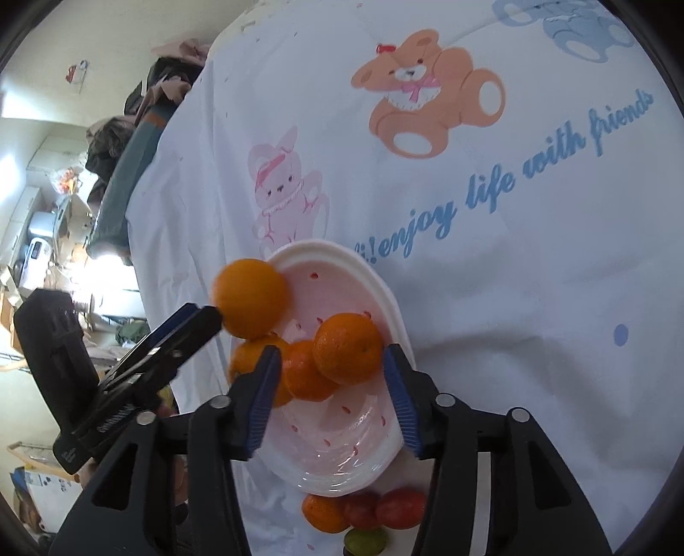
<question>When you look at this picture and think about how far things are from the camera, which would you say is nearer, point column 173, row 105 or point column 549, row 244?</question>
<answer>point column 549, row 244</answer>
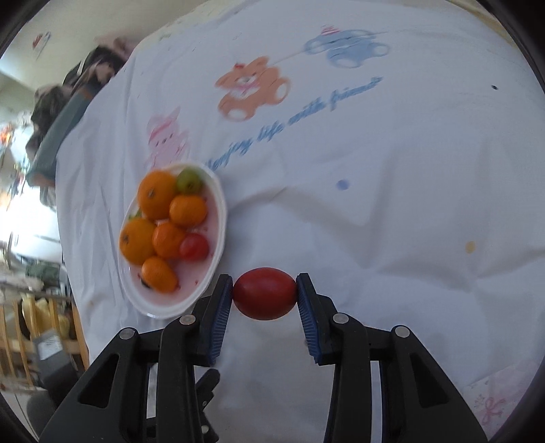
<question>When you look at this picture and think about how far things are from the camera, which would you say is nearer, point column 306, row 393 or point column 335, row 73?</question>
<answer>point column 306, row 393</answer>
